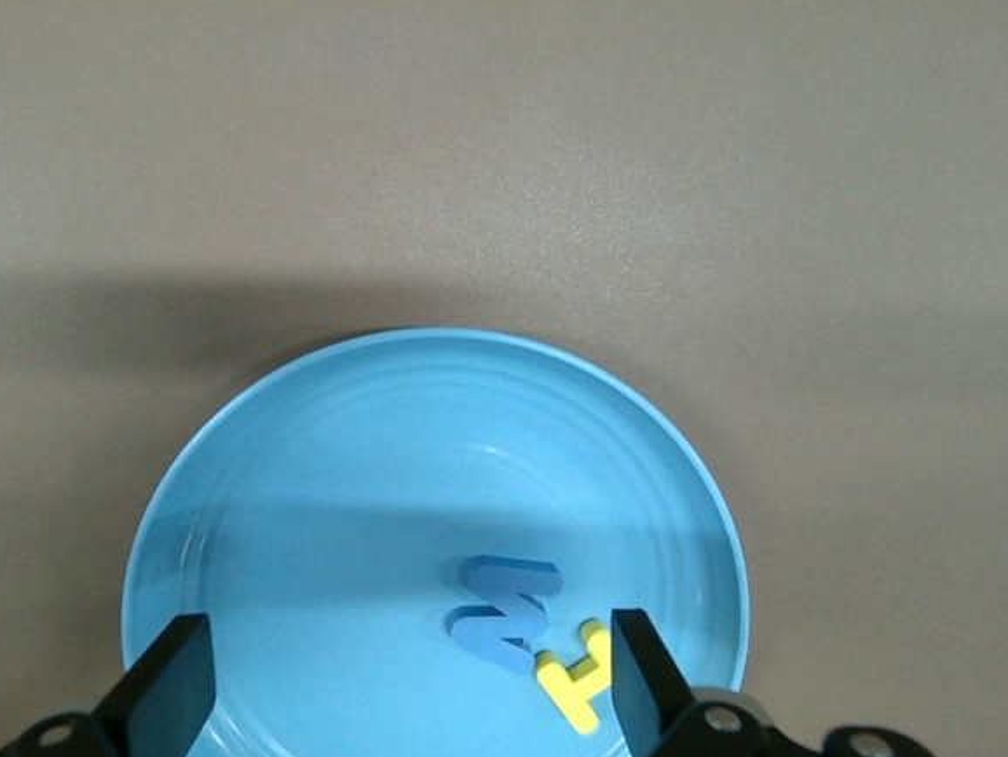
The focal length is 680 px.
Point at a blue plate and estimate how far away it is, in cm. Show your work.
Pixel: (316, 520)
Opposite edges: (131, 559), (742, 559)
Apparent size = 742 - 131 = 611 px
Actual size: about 18.8 cm
Distance from the camera = focal length * actual size / apparent size = 680 * 18.8 / 611 = 20.9 cm
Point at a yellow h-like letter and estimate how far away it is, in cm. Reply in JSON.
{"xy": [571, 686], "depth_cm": 23.0}
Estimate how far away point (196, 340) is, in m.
0.220
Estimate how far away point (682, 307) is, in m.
0.226
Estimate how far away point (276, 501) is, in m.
0.218
